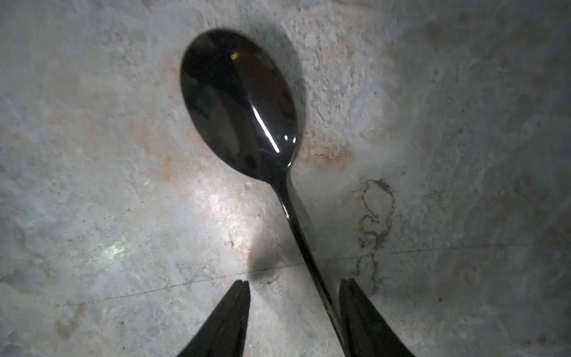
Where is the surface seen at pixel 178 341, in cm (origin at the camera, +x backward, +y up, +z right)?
(-11.6, -9.0, -6.4)

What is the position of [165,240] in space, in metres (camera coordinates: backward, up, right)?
(-0.102, -0.031, -0.063)

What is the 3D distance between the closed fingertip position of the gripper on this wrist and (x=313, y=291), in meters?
0.015

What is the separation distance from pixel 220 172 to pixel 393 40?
8.8 cm

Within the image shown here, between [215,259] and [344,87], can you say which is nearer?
[344,87]

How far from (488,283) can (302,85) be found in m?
0.125

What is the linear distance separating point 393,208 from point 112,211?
137mm

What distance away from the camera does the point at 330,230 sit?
96 mm

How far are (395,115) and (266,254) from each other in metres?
0.084

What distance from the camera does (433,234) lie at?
93mm

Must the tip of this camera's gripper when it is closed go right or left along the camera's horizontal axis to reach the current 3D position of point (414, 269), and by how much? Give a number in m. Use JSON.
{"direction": "right", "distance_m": 0.060}

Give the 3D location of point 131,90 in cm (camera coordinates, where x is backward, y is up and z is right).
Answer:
(-8.7, 3.5, -6.9)

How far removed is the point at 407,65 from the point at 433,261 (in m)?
0.084

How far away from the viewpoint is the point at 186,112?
8.8 cm

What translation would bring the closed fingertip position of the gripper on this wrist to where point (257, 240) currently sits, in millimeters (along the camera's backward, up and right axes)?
(-4, 21, -16)

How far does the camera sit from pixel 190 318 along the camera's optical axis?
4.41 inches

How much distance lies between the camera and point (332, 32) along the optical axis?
7.8cm

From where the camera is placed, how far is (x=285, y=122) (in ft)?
0.260

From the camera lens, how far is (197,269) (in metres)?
0.105

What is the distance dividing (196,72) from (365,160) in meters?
0.076

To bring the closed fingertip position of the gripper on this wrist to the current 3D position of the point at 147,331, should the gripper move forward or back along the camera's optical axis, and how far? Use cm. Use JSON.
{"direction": "forward", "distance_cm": 2.1}

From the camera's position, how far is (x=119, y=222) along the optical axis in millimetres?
102

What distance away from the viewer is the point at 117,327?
0.116m
